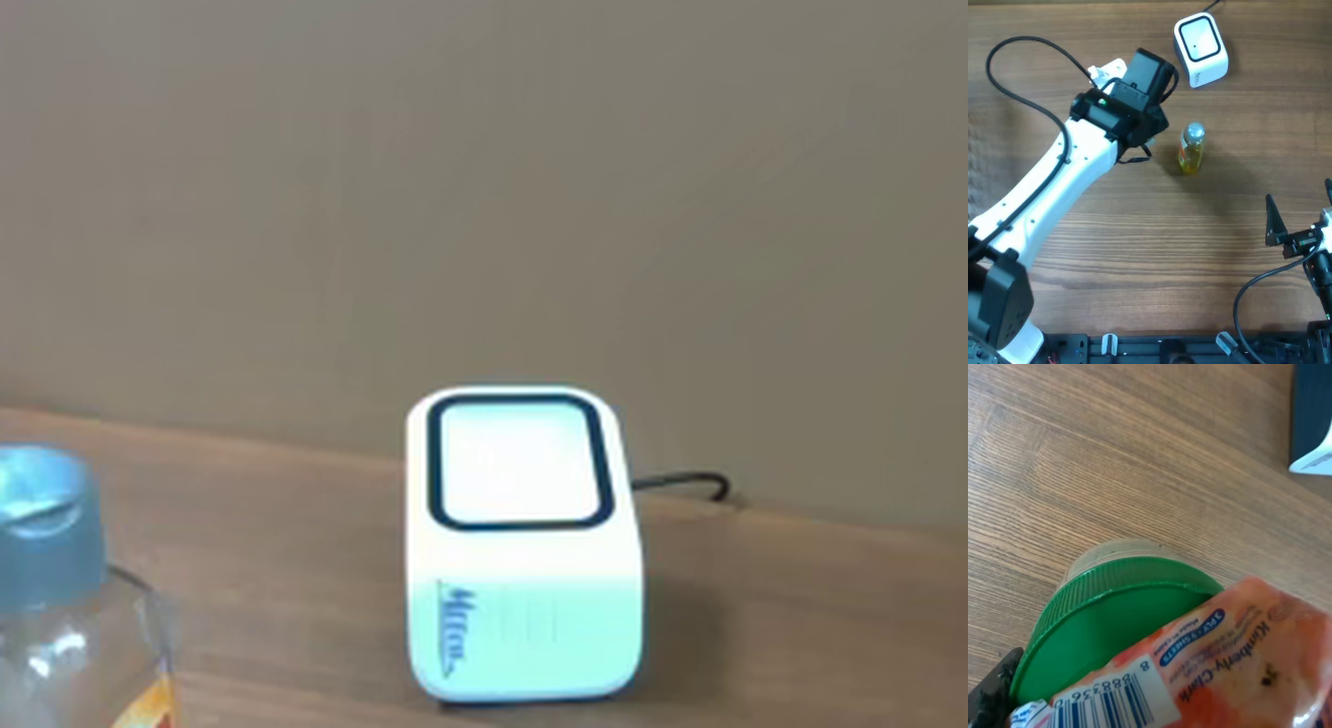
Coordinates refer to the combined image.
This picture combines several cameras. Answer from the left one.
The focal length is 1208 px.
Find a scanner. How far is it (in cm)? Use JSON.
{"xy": [524, 540], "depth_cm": 45.3}
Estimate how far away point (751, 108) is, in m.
0.553
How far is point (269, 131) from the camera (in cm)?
62.1
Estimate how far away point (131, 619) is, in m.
0.260
